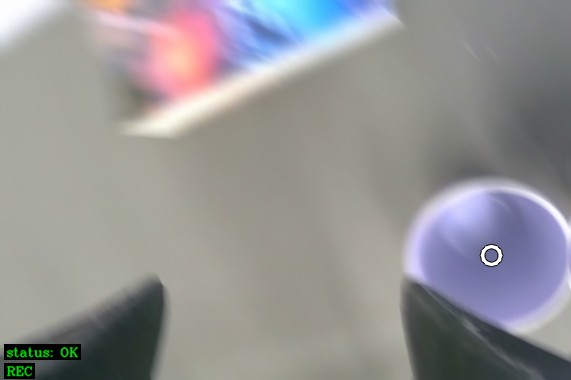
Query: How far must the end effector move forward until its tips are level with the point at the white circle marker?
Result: 12.1 centimetres
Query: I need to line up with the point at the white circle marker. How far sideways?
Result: 14.8 centimetres to the right
